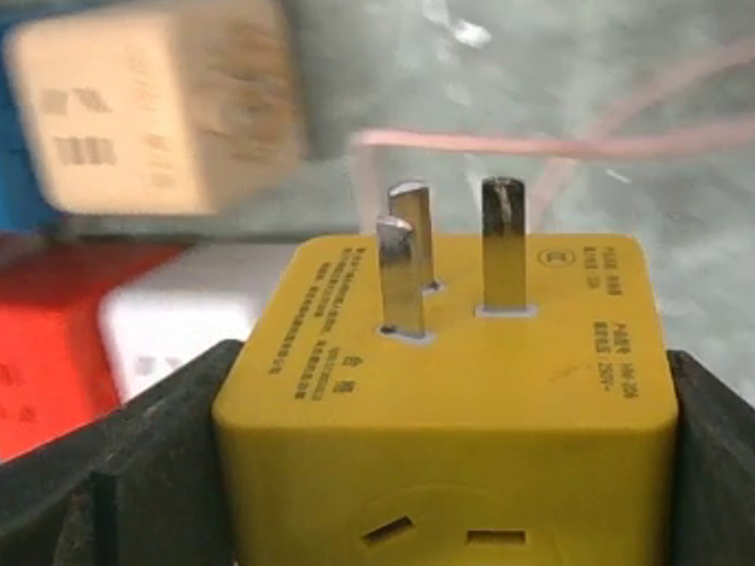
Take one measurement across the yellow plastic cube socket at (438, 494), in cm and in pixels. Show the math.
Actual span ≈ 5.6 cm
Opposite edges: (230, 494), (668, 494)
Span in the image = 668 - 230 = 438 px
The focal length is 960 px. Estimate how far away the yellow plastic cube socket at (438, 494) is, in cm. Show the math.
Distance from the camera = focal length * actual span / span in the image = 960 * 5.6 / 438 = 12.3 cm
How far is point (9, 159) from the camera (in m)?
0.272
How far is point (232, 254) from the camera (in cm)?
31.4
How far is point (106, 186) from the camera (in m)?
0.270
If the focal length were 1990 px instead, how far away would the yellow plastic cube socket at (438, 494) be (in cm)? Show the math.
Distance from the camera = focal length * actual span / span in the image = 1990 * 5.6 / 438 = 25.4 cm
